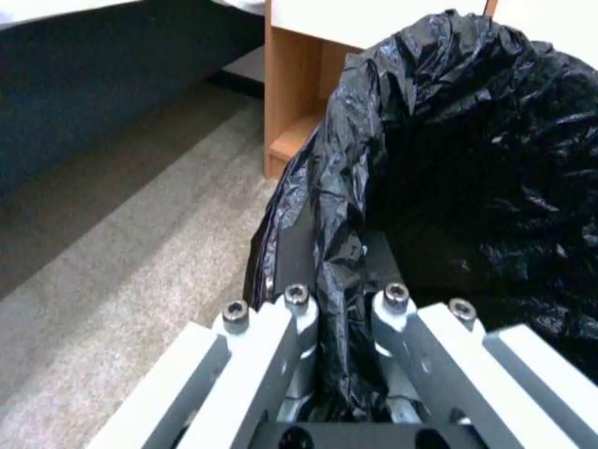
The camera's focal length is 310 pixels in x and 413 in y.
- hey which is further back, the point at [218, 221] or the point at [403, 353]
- The point at [218, 221]
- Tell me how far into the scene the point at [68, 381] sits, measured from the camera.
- 43.2 cm
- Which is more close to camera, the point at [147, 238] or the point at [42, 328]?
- The point at [42, 328]
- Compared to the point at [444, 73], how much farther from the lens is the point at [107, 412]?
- 26.6 cm
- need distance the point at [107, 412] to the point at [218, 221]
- 33.5 cm
